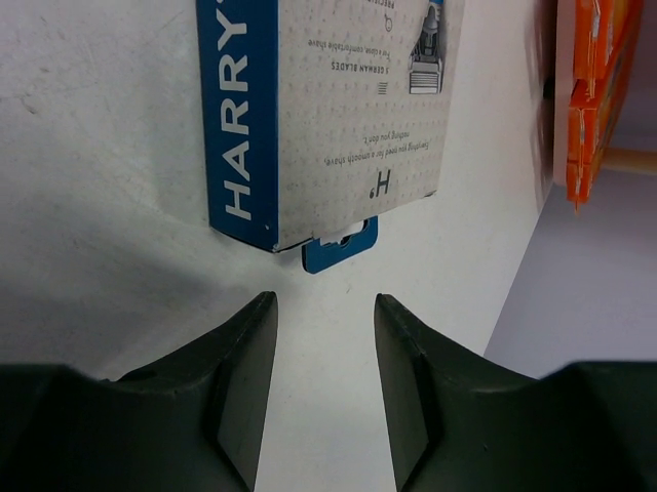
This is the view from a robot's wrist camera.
Out of the spot at pixel (113,98) and the spot at pixel (496,88), the one further from the camera is the spot at pixel (496,88).
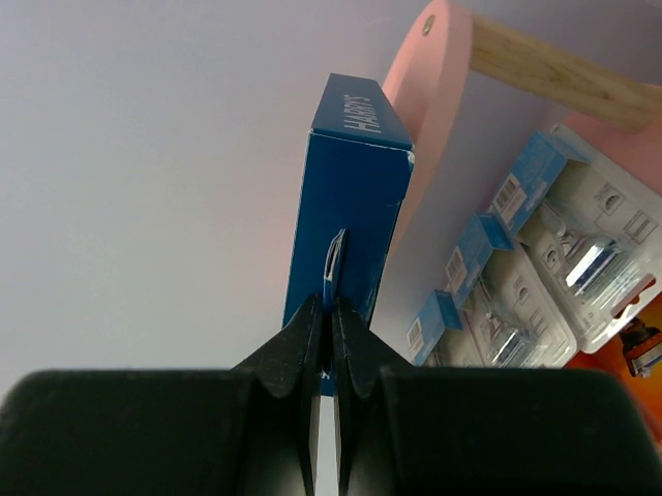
Out of the spot at pixel (612,305) and the spot at pixel (187,249), the one further from the camera is the spot at pixel (187,249).
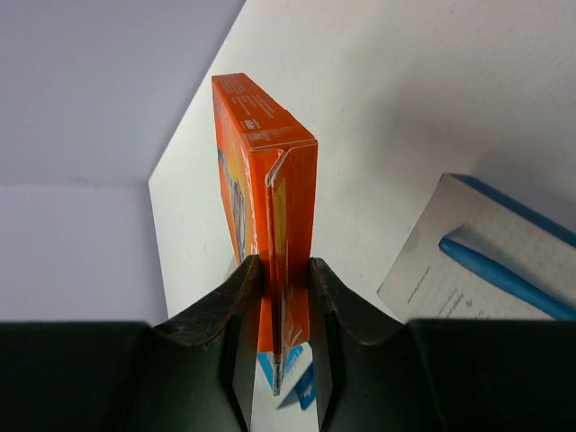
Out of the spot at pixel (294,266) and the spot at pixel (464,253), the one further from the camera is the spot at pixel (464,253).
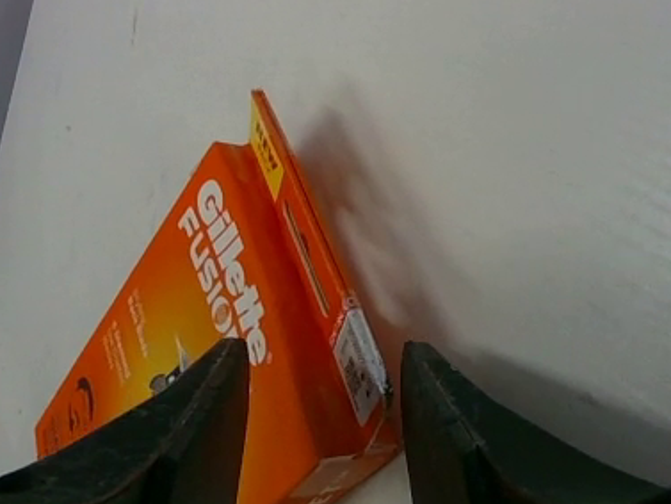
Out of the spot at pixel (116,2) and the spot at pixel (292,146), the one further from the camera is the spot at pixel (116,2).
